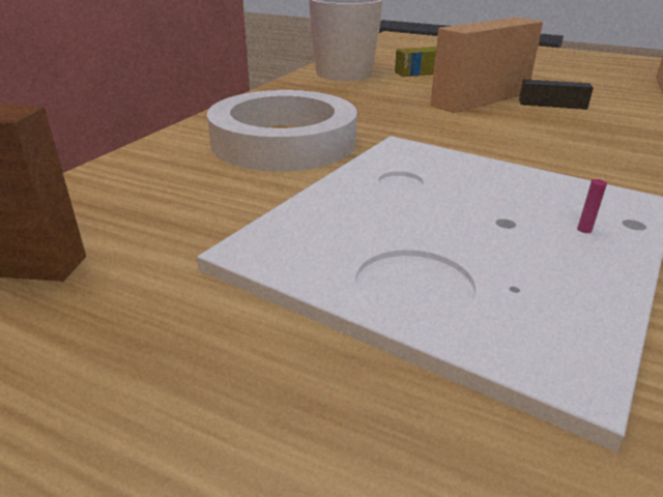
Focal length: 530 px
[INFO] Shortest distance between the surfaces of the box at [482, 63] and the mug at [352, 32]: 98 mm
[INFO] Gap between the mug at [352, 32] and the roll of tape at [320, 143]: 125 mm
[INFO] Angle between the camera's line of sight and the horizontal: 32 deg
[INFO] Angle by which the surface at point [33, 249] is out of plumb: 0 deg
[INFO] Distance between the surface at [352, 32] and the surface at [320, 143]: 222 mm
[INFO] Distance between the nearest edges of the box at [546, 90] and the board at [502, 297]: 158 mm
